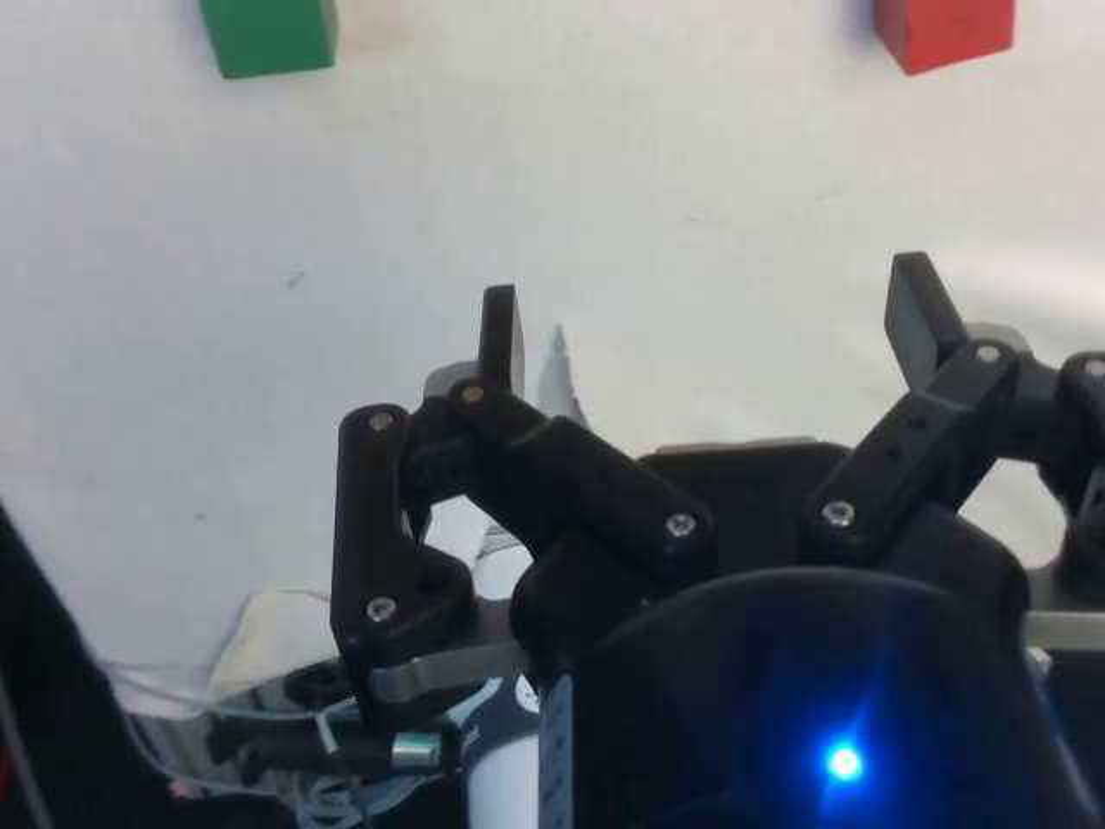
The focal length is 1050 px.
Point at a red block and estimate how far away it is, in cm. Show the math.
Location: (941, 30)
Endpoints: (879, 37), (1014, 37)
Apparent size = 1014 - 879 = 135 px
Real size ≈ 5.9 cm
Distance from the camera = focal length * real size / apparent size = 1050 * 5.9 / 135 = 45.9 cm
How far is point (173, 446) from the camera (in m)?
0.670
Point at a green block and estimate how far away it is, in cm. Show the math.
Location: (268, 37)
Endpoints: (209, 39), (337, 39)
Apparent size = 337 - 209 = 128 px
Real size ≈ 5.2 cm
Distance from the camera = focal length * real size / apparent size = 1050 * 5.2 / 128 = 42.7 cm
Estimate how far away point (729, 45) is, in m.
0.517
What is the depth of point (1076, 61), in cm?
54.1
